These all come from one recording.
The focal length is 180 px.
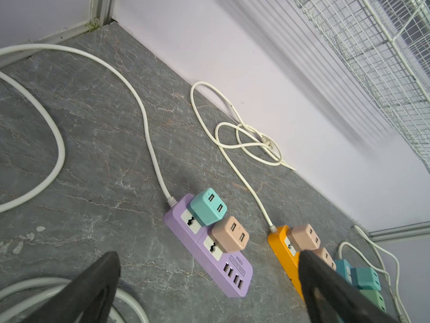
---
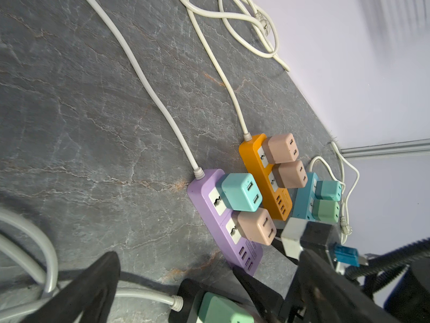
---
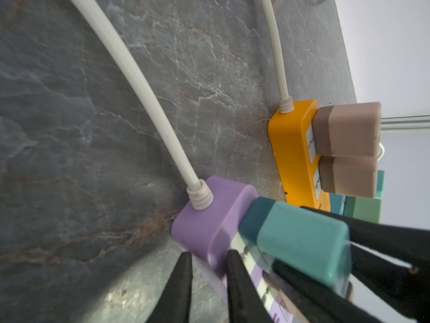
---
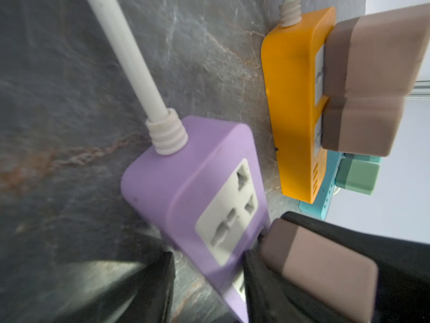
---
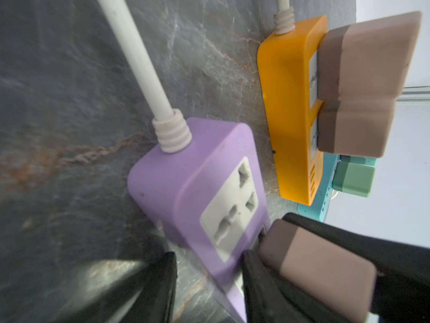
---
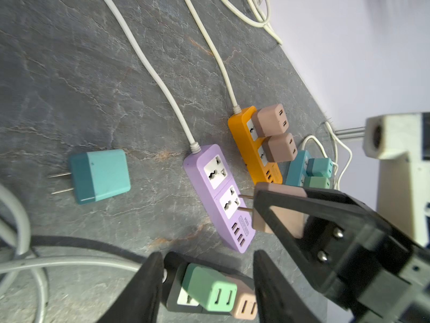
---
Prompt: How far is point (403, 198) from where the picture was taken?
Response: 5.5 inches

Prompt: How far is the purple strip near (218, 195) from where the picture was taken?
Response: 9.9 inches

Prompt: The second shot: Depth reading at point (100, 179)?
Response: 7.0 inches

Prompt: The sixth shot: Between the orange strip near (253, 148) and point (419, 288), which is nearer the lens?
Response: point (419, 288)

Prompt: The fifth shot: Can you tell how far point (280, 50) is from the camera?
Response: 4.6 inches

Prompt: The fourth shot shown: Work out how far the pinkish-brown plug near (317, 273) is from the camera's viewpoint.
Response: 3.3 inches

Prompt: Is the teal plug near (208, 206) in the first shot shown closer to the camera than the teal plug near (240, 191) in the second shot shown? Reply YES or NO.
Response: NO

